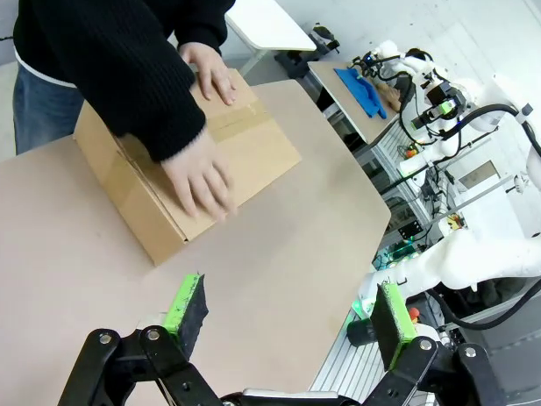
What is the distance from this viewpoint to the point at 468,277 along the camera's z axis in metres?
0.697

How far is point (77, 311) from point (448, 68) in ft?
10.525

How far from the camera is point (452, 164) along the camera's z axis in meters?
2.768

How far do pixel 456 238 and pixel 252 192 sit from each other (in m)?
0.633

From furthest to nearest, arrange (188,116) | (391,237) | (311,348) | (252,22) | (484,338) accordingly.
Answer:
(484,338), (391,237), (252,22), (311,348), (188,116)

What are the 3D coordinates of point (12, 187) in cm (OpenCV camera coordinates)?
(-36.5, -2.4, 34.4)

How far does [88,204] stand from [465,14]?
10.576 ft

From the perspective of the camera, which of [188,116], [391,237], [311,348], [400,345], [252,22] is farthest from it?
[391,237]

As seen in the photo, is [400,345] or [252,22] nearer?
[400,345]

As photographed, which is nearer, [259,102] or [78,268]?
[78,268]

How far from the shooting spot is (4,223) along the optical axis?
0.318 m

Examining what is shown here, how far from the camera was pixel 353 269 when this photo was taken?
77.5 cm

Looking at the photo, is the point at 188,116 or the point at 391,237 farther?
the point at 391,237

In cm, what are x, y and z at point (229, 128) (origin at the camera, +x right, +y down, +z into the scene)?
(-7.1, -12.9, 53.7)

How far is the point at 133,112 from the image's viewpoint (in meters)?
0.306

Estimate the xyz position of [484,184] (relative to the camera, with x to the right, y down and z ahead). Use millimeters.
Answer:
(1378, -123, 1726)

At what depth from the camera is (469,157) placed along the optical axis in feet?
8.749

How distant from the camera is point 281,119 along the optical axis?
87.6cm

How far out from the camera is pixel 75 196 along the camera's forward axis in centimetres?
40.9

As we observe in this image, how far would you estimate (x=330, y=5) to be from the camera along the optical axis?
274.7cm

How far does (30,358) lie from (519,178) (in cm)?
294.0

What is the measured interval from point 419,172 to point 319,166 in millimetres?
1103

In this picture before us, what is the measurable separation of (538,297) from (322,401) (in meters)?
3.328
